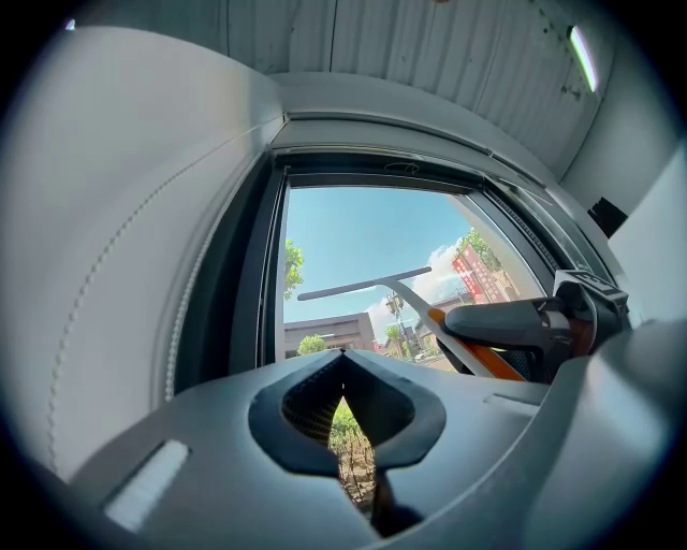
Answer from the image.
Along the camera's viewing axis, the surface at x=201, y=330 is 4.5 inches out.
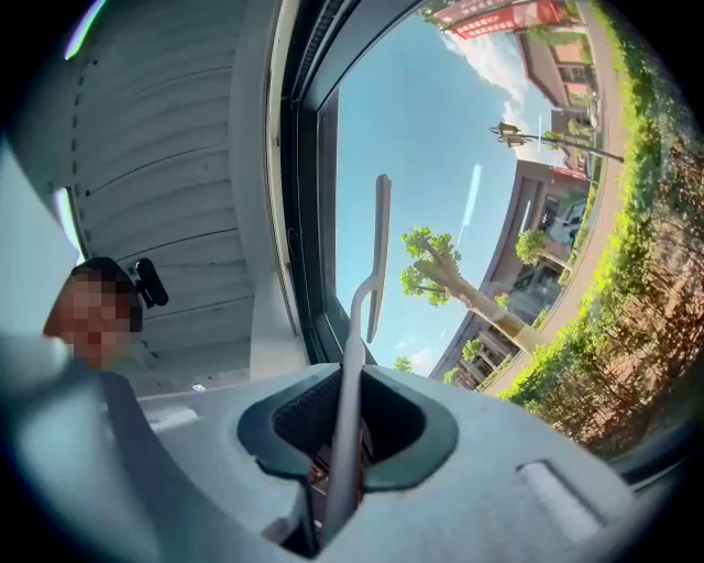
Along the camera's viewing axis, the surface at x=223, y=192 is 39.8 inches out.
